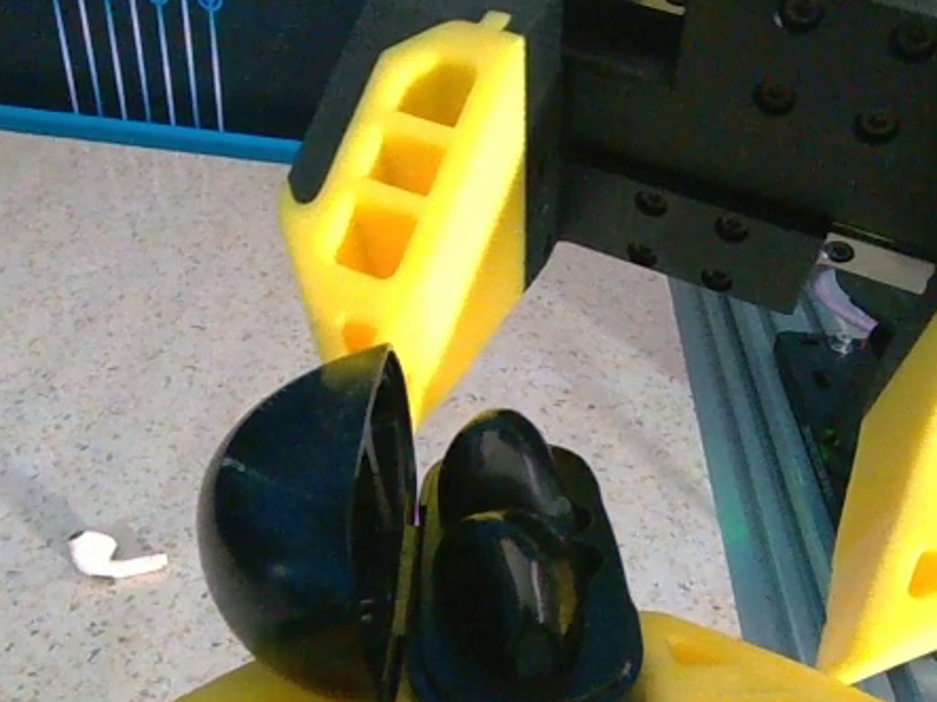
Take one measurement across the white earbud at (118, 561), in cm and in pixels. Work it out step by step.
Physical size ≈ 2.9 cm
Opposite edges: (68, 545), (150, 572)
Size in the image = √((150 - 68)² + (572 - 545)²) = 86 px
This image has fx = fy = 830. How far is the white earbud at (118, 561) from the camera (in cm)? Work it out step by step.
Distance = focal length · physical size / size in the image = 830 · 2.9 / 86 = 28.0 cm
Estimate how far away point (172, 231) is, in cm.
48.5
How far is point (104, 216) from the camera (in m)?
0.489
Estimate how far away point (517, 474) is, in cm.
8.8
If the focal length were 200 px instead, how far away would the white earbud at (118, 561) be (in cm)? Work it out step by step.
Distance = focal length · physical size / size in the image = 200 · 2.9 / 86 = 6.7 cm
